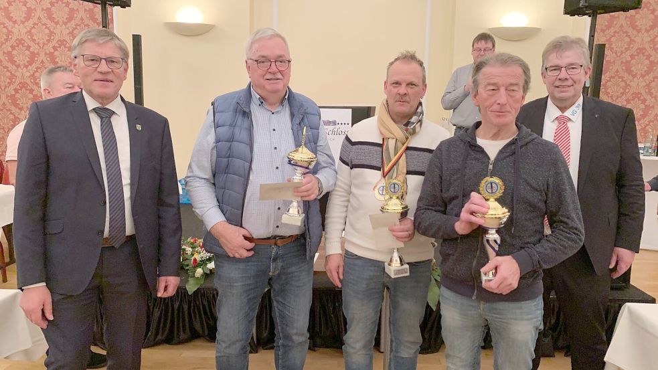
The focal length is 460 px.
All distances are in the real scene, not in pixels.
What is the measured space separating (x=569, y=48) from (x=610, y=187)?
23.3 inches

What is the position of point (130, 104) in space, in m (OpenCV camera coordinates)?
(-0.74, -0.30, 1.73)

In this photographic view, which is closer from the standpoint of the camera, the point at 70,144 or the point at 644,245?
the point at 70,144

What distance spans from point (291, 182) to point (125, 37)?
15.2 ft

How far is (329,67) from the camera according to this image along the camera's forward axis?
18.0 feet

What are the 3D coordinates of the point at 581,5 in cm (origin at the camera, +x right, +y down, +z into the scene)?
(156, -111, 284)

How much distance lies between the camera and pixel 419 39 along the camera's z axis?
17.9ft

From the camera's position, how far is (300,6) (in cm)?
541

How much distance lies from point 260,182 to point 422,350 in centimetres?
175

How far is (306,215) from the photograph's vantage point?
74.4 inches

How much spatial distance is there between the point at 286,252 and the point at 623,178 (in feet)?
4.72

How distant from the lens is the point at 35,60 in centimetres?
553

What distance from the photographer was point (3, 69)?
546 cm

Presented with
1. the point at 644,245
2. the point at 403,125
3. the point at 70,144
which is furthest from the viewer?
the point at 644,245

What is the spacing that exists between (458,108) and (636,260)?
2.59 m

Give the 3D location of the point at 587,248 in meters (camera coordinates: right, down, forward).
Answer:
(1.06, 0.26, 1.88)

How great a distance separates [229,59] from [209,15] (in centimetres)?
52

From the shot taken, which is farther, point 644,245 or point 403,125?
point 644,245

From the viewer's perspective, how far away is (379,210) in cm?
182

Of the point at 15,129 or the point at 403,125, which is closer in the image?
the point at 403,125

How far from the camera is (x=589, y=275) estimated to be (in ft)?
6.32

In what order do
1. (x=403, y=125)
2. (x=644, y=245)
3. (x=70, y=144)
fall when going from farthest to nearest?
(x=644, y=245) → (x=403, y=125) → (x=70, y=144)

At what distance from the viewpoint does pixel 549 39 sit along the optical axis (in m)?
5.07
